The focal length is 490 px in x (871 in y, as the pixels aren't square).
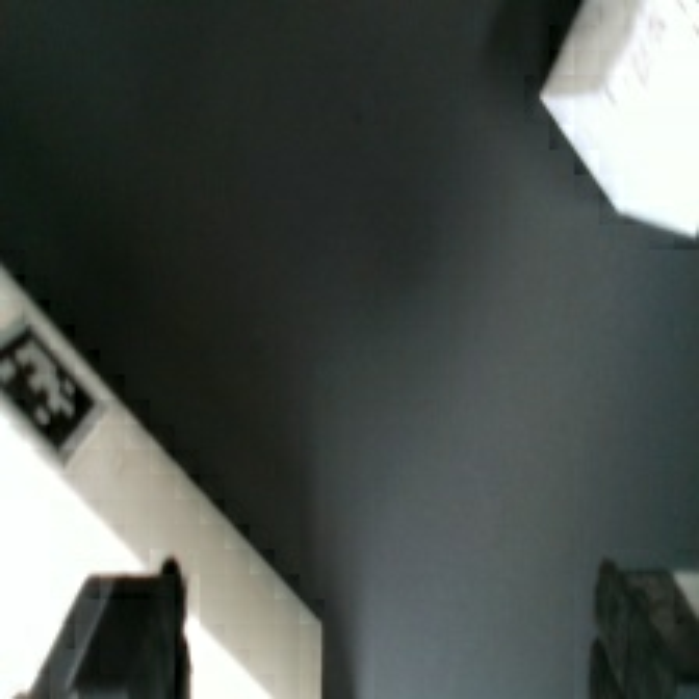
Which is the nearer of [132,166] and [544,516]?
[132,166]

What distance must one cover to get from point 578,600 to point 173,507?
0.123m

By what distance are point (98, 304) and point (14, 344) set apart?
20 mm

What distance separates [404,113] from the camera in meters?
0.135

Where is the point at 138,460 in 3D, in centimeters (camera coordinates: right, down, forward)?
(-5.8, 1.8, 13.3)

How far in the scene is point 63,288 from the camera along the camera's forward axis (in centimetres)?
13.3

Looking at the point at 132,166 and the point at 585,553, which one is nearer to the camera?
the point at 132,166

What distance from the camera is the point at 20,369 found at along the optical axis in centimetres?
12.2

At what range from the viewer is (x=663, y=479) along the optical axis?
0.153m

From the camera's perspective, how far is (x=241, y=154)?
0.433 feet

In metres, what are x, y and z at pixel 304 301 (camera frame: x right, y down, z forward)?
(-0.014, -0.007, 0.138)

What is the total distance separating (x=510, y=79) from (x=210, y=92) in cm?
8.1

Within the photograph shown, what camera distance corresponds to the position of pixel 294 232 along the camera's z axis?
136 mm

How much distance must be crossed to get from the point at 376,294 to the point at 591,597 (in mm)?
88

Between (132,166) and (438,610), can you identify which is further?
(438,610)

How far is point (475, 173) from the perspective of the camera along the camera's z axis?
13.8 cm

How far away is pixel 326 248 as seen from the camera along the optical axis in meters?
0.137

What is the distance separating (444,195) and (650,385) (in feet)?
0.234

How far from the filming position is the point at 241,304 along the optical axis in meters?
0.137

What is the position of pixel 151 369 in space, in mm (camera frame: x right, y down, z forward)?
(-57, 4, 138)

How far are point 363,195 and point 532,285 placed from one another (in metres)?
0.051
